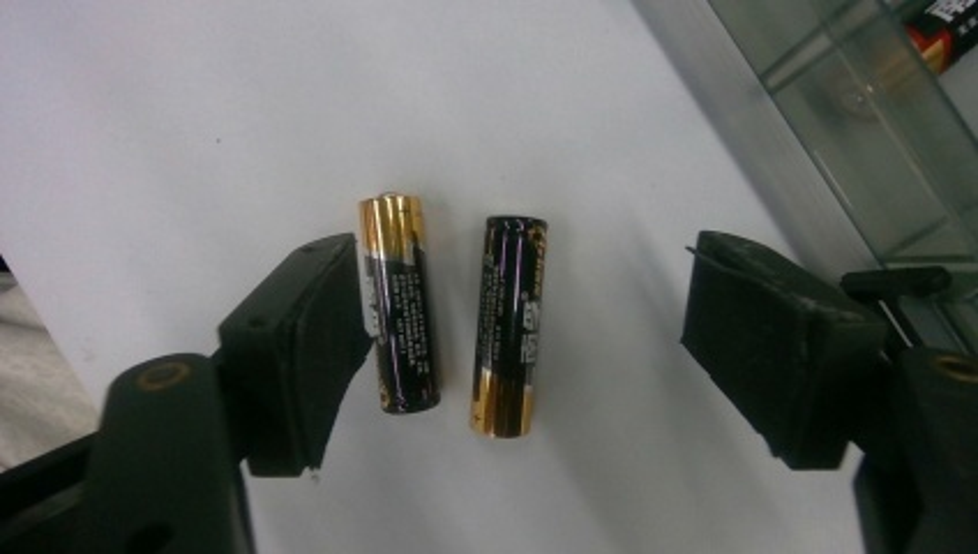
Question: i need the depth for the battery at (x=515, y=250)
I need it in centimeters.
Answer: 11

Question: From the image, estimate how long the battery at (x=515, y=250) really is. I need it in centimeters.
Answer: 5

